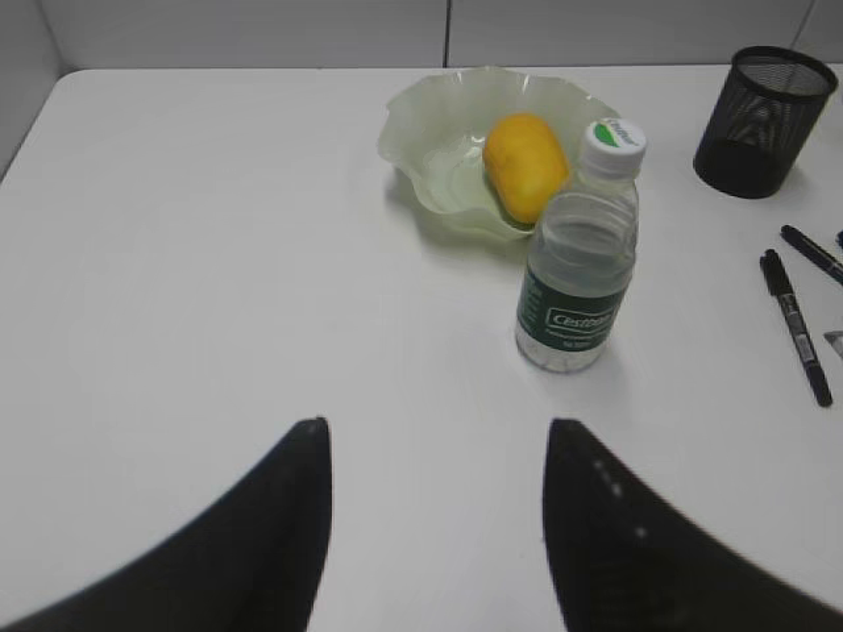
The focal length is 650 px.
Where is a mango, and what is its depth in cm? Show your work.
Location: (524, 158)
Edges: (492, 183), (562, 148)
Apparent size = √((562 − 492)² + (183 − 148)²) = 78 px
Actual size ≈ 6.1 cm
Distance = focal length × actual size / apparent size = 650 × 6.1 / 78 = 50.8 cm
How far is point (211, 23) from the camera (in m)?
0.643
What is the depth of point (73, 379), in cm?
40.9
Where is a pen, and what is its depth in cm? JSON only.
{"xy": [780, 286], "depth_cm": 48.7}
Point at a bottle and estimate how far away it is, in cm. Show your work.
Location: (581, 260)
Edges: (533, 234), (635, 254)
Apparent size = √((635 − 533)² + (254 − 234)²) = 104 px
Actual size ≈ 5.7 cm
Distance = focal length × actual size / apparent size = 650 × 5.7 / 104 = 35.6 cm
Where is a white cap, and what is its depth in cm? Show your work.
Location: (613, 148)
Edges: (583, 142), (643, 154)
Apparent size = √((643 − 583)² + (154 − 142)²) = 61 px
Actual size ≈ 3.0 cm
Distance = focal length × actual size / apparent size = 650 × 3.0 / 61 = 32.0 cm
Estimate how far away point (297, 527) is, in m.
0.094
